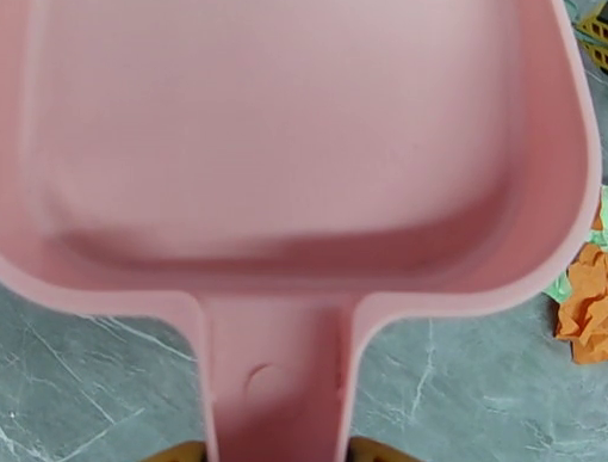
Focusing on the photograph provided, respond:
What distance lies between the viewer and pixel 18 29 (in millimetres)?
98

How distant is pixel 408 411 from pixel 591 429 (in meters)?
0.17

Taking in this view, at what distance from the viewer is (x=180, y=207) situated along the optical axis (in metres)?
0.11

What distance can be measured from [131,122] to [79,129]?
13 millimetres

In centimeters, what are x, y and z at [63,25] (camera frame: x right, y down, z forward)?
(-5.9, -5.1, 10.6)

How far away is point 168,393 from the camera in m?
0.28

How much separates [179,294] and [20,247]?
0.131 ft

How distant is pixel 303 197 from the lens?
112 millimetres

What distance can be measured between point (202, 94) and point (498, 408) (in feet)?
1.01

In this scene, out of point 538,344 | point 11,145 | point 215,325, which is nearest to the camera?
point 215,325

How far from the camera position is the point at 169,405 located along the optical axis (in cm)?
28.2

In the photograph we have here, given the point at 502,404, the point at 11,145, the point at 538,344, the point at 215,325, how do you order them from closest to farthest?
1. the point at 215,325
2. the point at 11,145
3. the point at 502,404
4. the point at 538,344

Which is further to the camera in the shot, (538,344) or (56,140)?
(538,344)

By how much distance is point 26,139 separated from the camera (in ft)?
0.34

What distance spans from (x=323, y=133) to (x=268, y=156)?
0.01m

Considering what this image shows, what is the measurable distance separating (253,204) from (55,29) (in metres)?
0.07

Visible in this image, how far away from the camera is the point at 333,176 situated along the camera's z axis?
0.369 feet

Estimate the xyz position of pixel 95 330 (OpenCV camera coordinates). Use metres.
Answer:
(-0.129, 0.062, 0.289)

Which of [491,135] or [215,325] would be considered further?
[491,135]

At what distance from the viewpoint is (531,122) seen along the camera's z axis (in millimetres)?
112

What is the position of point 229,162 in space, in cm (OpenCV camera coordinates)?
(-1.6, -1.5, 11.0)

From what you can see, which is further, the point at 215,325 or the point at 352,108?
the point at 352,108

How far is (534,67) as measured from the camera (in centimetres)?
11.1
